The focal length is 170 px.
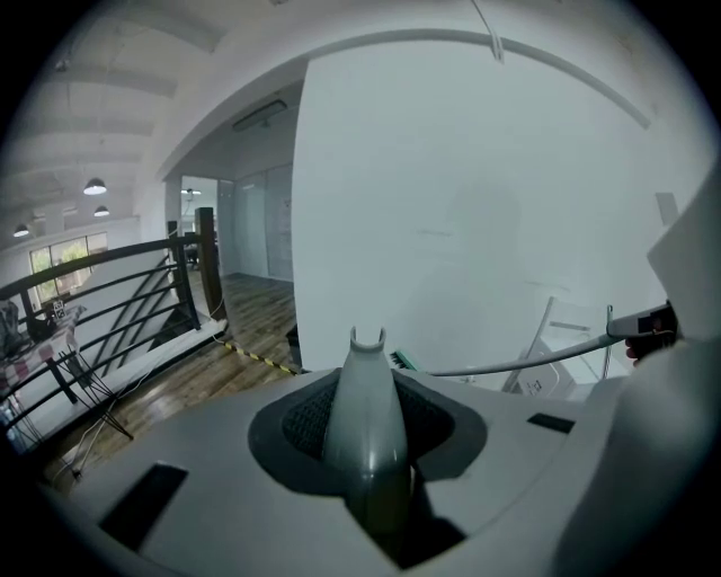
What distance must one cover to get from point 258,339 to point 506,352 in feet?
6.233

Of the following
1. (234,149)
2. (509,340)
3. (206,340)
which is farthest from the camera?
(234,149)

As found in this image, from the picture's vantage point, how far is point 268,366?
1166 millimetres

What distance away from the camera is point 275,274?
3.306m

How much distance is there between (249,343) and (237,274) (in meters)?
3.031

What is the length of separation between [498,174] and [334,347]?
1158 mm

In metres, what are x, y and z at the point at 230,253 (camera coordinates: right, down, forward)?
(-3.108, -0.797, 3.394)

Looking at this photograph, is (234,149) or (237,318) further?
(234,149)

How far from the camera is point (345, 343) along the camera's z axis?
91.9 centimetres

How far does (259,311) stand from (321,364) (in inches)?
57.15

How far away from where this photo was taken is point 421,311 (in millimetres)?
737

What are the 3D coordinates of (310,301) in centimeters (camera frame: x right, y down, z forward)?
(-28.6, 8.2, 91.5)

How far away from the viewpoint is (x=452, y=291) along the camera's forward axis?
672 millimetres

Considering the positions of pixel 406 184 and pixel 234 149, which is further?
pixel 234 149

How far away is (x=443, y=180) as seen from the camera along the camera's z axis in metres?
0.567

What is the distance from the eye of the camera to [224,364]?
1.086 meters

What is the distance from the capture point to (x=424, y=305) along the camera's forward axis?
728 mm
